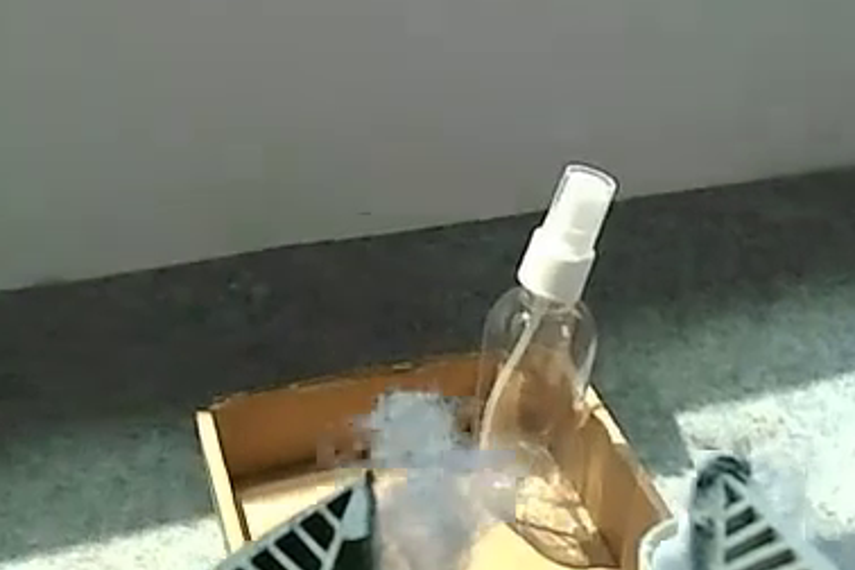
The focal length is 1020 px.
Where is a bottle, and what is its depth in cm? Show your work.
Pixel: (539, 335)
Endpoints: (481, 359), (592, 366)
Apparent size = sqrt((592 - 481)^2 + (366 - 359)^2) = 111 px
Real size ≈ 4.0 cm
Distance from the camera = focal length * real size / apparent size = 1020 * 4.0 / 111 = 36.8 cm
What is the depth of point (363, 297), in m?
0.499
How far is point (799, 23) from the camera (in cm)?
53.4
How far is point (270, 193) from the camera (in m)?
0.495
